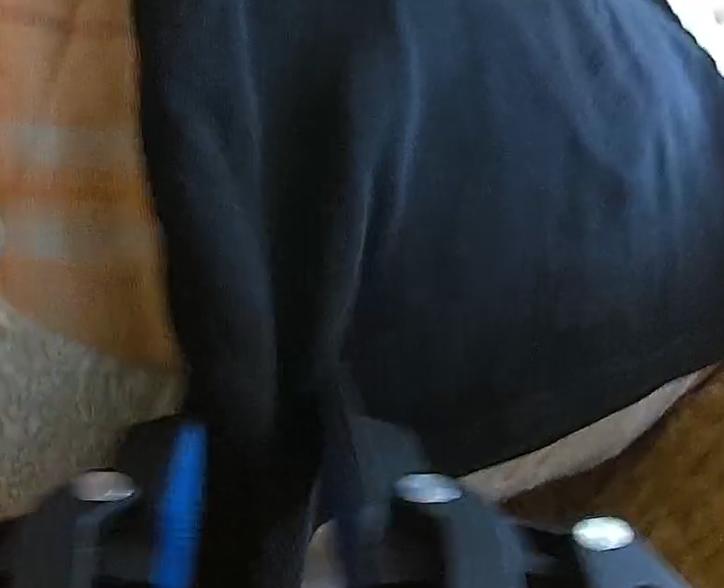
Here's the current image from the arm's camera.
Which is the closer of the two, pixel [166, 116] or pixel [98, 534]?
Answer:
pixel [98, 534]
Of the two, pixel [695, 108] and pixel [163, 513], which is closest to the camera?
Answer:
pixel [163, 513]
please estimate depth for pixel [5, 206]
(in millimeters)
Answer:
94
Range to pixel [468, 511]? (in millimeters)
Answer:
77
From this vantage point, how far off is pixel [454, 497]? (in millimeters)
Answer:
80
